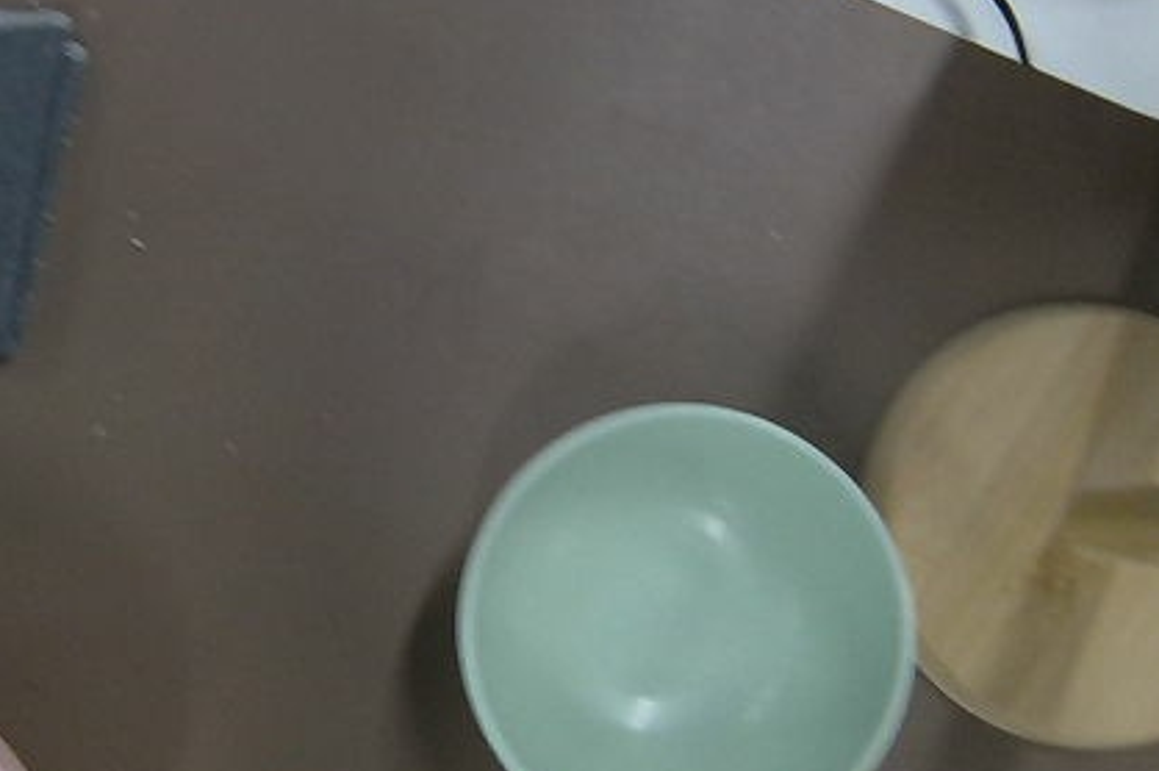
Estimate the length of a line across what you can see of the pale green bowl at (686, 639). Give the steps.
Physical span ≈ 13.5 cm
Edges: (458, 633), (913, 633)
Apparent span = 913 − 458 = 455 px
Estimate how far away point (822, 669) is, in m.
0.40
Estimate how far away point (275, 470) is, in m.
0.45
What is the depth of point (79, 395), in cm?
44.9
